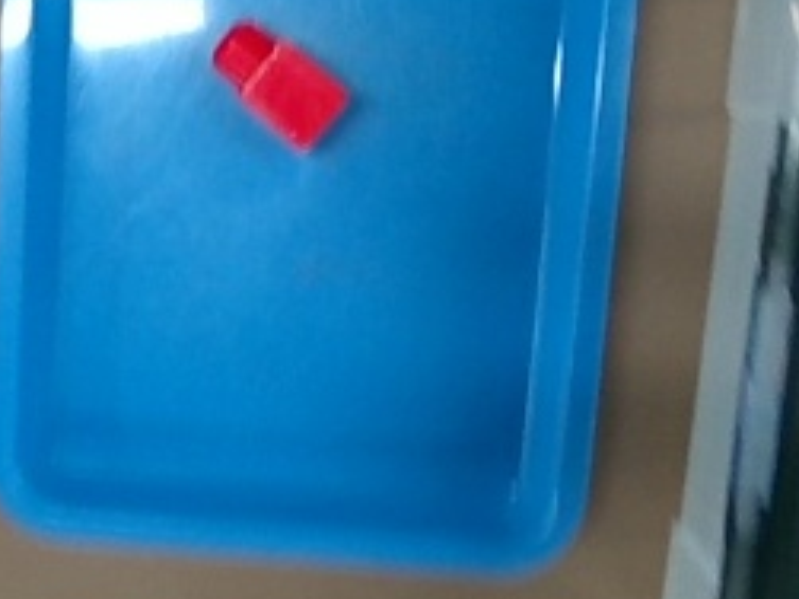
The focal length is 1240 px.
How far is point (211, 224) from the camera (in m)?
0.555
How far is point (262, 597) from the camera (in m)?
0.577
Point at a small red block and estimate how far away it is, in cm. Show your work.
Position in the image: (297, 97)
Edge pixels: (223, 36), (329, 124)
Size in the image = √((329 - 223)² + (124 - 36)²) = 138 px
Actual size ≈ 5.8 cm
Distance from the camera = focal length × actual size / size in the image = 1240 × 5.8 / 138 = 52.1 cm
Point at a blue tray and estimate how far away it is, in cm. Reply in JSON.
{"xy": [268, 348], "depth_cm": 56.1}
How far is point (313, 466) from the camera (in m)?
0.568
